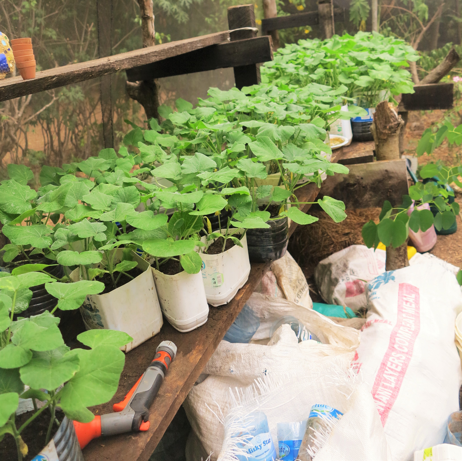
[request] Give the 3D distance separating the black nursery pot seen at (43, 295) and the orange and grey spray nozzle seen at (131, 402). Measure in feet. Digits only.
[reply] 0.8
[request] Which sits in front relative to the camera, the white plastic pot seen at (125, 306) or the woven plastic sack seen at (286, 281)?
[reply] white plastic pot
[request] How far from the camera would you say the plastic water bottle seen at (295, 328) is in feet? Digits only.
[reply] 4.3
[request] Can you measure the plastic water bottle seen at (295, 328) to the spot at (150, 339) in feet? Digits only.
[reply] 1.3
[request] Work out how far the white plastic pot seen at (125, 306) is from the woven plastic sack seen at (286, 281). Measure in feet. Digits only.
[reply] 2.3
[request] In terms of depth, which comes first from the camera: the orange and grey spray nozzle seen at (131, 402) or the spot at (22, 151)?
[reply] orange and grey spray nozzle seen at (131, 402)
